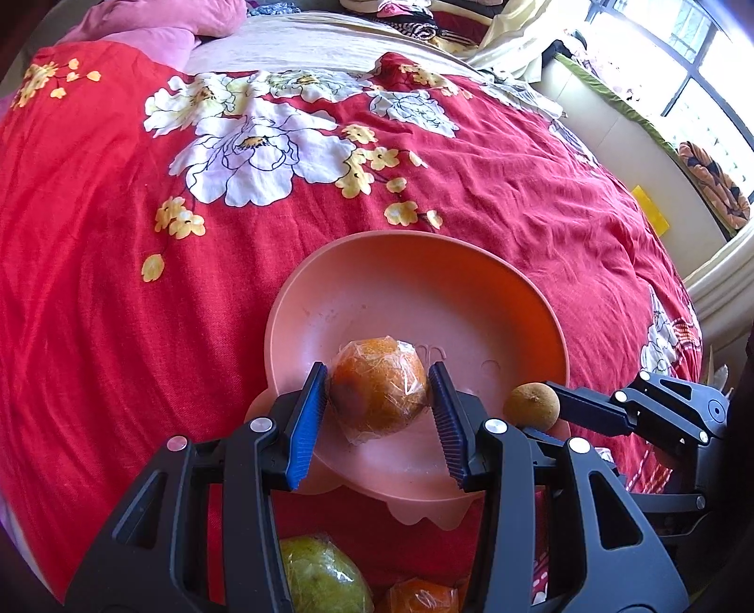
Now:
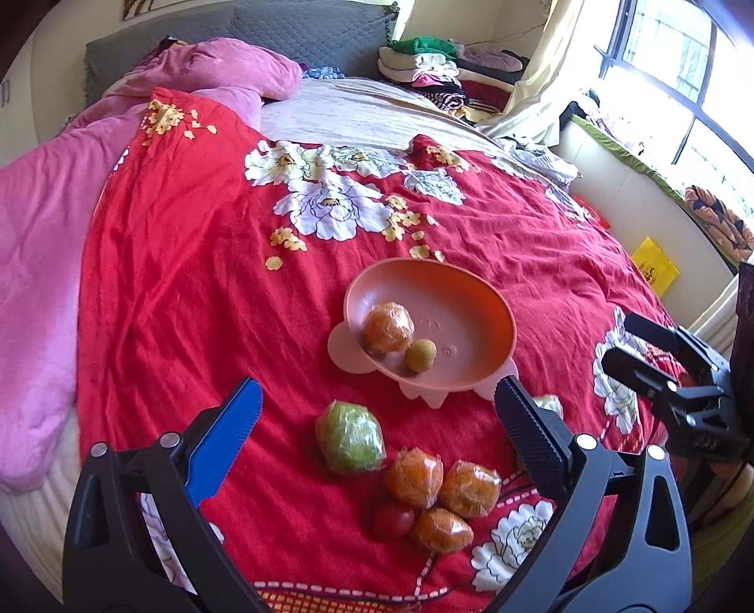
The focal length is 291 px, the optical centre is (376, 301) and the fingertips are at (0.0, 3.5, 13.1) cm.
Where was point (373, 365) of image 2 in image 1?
[336, 476]
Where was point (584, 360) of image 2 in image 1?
[631, 375]
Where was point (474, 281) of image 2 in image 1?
[501, 269]
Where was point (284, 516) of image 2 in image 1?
out of view
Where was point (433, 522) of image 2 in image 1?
out of view
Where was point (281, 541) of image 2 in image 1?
out of view
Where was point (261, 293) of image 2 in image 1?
[130, 334]
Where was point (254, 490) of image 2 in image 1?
out of view
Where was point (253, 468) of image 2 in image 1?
out of view
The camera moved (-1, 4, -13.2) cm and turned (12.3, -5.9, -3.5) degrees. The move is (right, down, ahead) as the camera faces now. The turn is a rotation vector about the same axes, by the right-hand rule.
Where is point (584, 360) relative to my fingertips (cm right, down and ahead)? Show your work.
In image 1: (631, 375)
Lens distortion: too large to triangulate
Depth ≈ 25.5 cm
Right of the camera ≈ 22.9 cm
Down from the camera ≈ 6.5 cm
Offset = (right, down, depth) − fingertips = (22.9, 6.5, 25.5) − (0.0, 3.5, 13.1) = (22.9, 3.0, 12.4) cm
Would the fingertips close on that exact spot? no
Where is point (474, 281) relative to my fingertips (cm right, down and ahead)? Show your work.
In image 1: (501, 269)
Lens distortion: small
Corrected for the turn = (501, 269) rotated by (-12.3, 5.9, 3.5) degrees = (539, 341)
Shift in x = 539 − 474 = 65 px
Pixels from centre = 539 − 376 = 163 px
Depth = (focal length × move right − pixels from centre × move ahead) / shift = (291 × (-1) − 163 × (-13.2)) / 65 = (-291 − (-2151.6)) / 65 = 1860.6 / 65 = 28.6 cm
Right of the camera ≈ 10.1 cm
Down from the camera ≈ -2.0 cm
Offset = (right, down, depth) − fingertips = (10.1, -2.0, 28.6) − (0.0, 3.5, 13.1) = (10.1, -5.5, 15.5) cm
Would the fingertips close on that exact spot? no
